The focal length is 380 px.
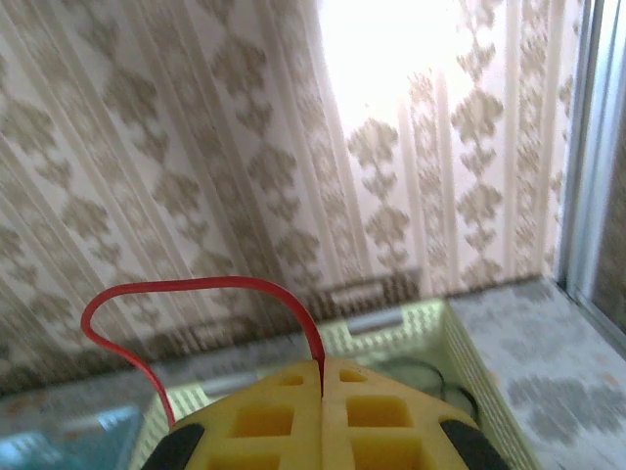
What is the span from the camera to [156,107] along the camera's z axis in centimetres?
47.6

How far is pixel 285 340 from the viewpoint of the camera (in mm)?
656

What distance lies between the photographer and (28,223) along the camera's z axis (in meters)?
0.547

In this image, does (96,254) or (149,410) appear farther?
(96,254)

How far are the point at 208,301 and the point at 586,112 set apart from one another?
60.8 centimetres

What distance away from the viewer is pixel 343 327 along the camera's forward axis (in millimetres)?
544

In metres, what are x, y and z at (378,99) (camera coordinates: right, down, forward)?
(0.080, -0.173, 0.487)

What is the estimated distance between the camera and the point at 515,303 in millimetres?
600

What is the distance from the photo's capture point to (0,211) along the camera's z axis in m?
0.534

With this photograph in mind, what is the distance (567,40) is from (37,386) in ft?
3.346

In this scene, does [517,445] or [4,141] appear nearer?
[517,445]

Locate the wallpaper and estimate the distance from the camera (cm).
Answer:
(147,147), 50.2 cm

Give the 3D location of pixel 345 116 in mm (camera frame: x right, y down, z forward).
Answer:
(39, -154, 496)

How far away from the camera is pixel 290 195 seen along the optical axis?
0.549 metres

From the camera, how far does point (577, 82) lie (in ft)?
1.587

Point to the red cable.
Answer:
(196, 284)

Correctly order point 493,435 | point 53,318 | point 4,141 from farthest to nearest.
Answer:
1. point 53,318
2. point 4,141
3. point 493,435

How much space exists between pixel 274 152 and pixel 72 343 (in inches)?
19.85

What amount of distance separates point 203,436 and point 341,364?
3.5 cm
